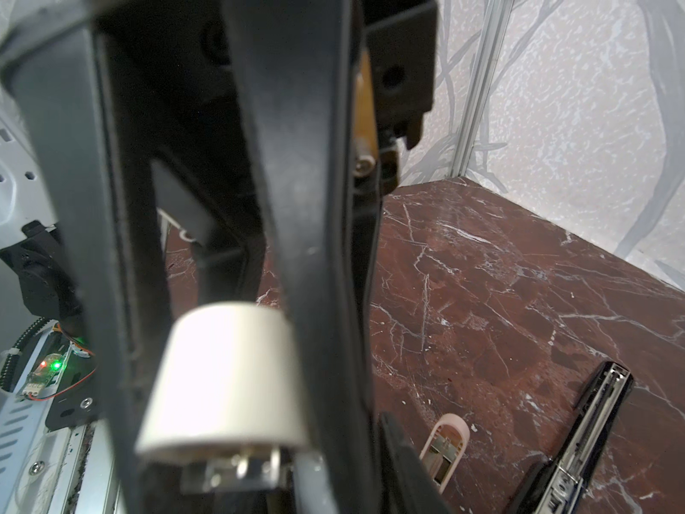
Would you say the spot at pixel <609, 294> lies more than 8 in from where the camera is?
Yep
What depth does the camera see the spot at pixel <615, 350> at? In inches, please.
14.1 in
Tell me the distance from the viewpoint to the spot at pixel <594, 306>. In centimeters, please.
41.6 cm
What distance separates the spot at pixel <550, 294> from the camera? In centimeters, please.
43.0 cm
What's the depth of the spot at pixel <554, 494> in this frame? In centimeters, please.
21.9 cm
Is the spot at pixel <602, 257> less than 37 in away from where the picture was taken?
Yep
